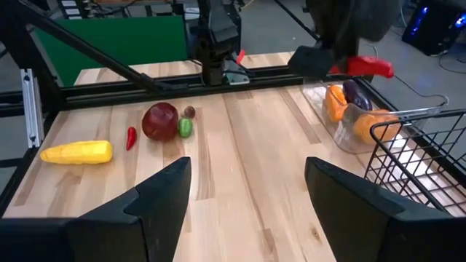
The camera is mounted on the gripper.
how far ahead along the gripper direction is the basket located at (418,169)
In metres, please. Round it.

Around 0.27 m to go.

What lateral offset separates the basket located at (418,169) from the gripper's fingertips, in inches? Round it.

That's 13 in to the right.

